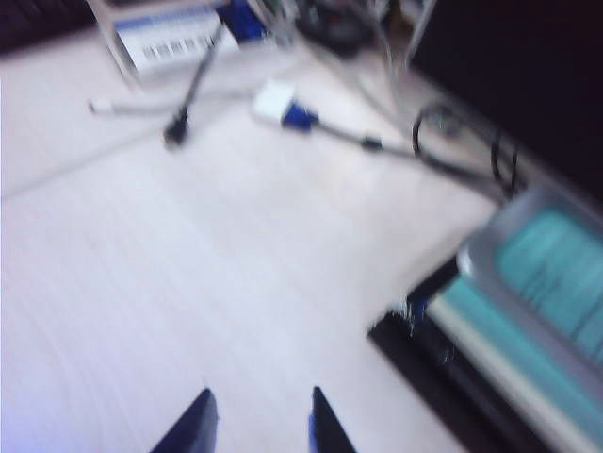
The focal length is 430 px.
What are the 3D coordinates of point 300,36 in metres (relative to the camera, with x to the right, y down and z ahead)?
(-0.010, -0.271, 0.619)

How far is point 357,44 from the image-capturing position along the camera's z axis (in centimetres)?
59.5

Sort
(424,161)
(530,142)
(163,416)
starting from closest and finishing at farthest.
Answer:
(530,142), (163,416), (424,161)

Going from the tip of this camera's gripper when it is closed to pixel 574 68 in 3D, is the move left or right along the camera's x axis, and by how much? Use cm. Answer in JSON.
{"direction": "right", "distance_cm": 15.8}

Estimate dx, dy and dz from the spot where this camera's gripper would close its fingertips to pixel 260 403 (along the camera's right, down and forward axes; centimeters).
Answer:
(-2.9, 10.9, 25.7)

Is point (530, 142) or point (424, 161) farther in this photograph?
point (424, 161)

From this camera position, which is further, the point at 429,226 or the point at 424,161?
the point at 424,161

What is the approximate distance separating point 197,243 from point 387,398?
8.96 inches

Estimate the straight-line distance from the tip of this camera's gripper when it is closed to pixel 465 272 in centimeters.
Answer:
26.5

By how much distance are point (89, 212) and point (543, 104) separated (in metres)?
0.400

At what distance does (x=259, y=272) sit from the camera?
1.365 ft

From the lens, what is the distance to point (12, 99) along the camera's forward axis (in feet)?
1.610

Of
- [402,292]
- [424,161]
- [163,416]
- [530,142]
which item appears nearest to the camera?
[530,142]

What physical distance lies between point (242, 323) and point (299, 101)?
0.302 metres

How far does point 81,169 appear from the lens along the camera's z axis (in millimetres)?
453

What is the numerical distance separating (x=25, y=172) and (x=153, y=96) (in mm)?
165

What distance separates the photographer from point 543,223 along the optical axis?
36.5cm

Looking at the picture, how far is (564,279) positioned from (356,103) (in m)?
0.335

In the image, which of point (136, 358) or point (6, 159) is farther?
point (6, 159)

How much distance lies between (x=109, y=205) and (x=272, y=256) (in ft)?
0.567

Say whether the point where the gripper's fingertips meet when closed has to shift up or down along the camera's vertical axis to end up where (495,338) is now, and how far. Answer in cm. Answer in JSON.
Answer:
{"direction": "down", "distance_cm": 4.6}

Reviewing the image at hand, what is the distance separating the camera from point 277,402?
13.98 inches

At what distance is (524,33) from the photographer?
0.251 m

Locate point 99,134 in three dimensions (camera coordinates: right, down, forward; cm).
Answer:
(-23.2, -10.1, 48.1)

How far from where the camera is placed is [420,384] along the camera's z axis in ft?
1.181

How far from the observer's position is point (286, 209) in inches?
18.13

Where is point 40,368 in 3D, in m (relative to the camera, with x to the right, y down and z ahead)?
(-0.214, 0.115, 0.344)
